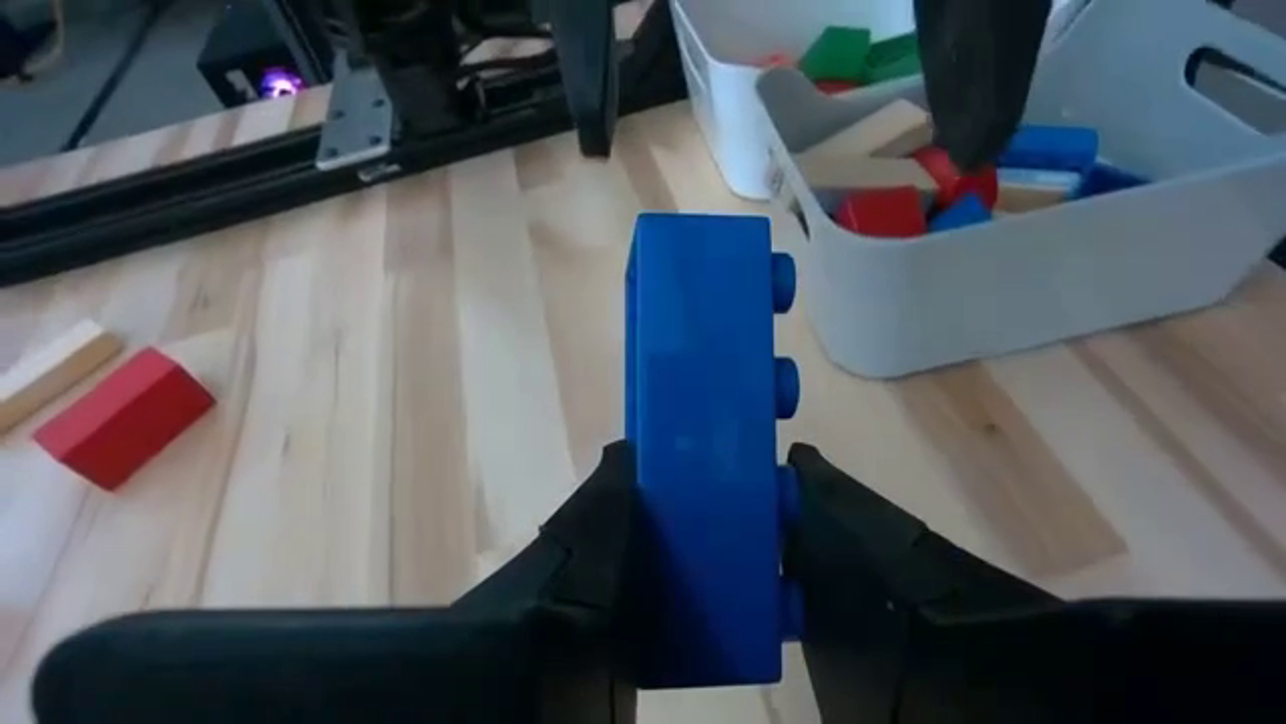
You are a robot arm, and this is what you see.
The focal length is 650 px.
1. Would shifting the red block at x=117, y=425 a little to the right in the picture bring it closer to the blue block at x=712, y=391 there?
yes
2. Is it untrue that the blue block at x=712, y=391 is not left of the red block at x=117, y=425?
no
